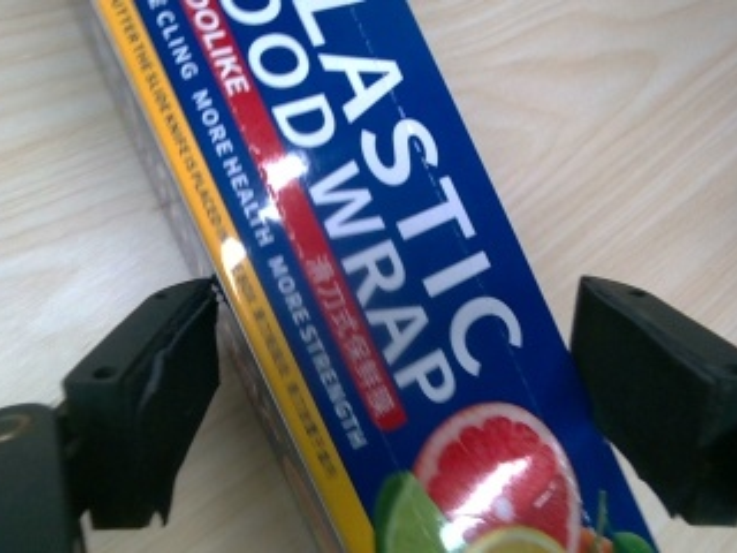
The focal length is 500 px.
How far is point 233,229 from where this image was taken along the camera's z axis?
9.2 cm

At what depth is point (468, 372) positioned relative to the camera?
10.2cm

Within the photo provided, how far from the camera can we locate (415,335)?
3.93 inches

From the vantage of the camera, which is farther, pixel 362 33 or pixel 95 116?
pixel 95 116

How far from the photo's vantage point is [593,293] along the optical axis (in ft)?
0.297

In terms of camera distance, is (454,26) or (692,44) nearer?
(454,26)

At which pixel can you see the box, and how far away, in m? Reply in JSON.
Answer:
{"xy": [399, 231], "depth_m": 0.102}

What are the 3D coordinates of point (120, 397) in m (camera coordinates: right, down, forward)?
(-0.031, 0.015, 0.061)

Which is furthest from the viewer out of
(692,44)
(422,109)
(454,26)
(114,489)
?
(692,44)

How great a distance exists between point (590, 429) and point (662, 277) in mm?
108

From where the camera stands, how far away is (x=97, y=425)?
61 millimetres

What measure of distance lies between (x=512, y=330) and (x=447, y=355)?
14 mm

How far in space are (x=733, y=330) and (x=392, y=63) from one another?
169 millimetres

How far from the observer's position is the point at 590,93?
0.176 meters

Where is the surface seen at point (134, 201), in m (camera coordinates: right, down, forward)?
(-0.057, -0.018, 0.120)

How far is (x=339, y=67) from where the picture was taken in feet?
0.330

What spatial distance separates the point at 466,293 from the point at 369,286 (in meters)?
0.021

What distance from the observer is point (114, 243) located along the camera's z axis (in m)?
0.117
